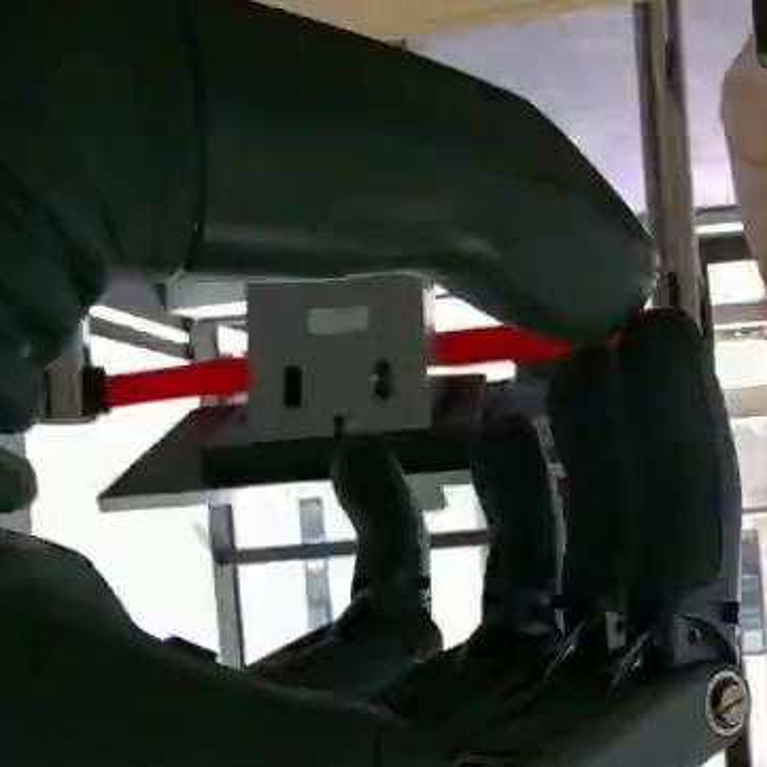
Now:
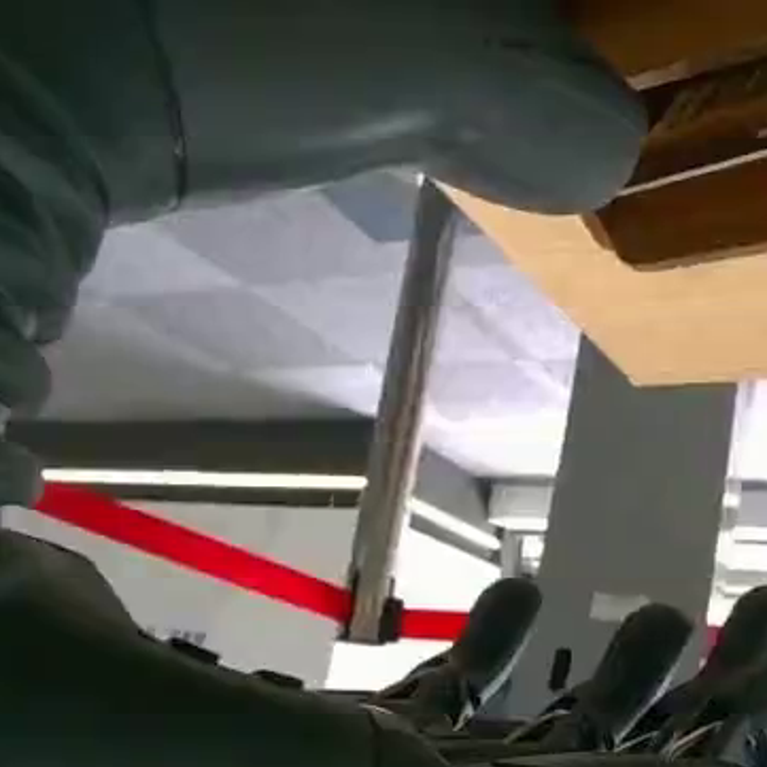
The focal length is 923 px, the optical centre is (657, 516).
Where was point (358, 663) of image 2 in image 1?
[64, 484]
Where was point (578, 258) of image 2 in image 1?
out of view
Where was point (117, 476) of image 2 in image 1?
out of view
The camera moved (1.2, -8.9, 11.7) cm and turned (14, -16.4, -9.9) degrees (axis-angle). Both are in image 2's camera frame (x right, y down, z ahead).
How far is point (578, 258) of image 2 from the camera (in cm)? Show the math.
Match in image 1: out of view, so can't triangulate
Estimated depth ≈ 47.7 cm
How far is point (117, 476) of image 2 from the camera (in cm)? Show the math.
Match in image 1: out of view, so can't triangulate
Estimated depth ≈ 334.8 cm
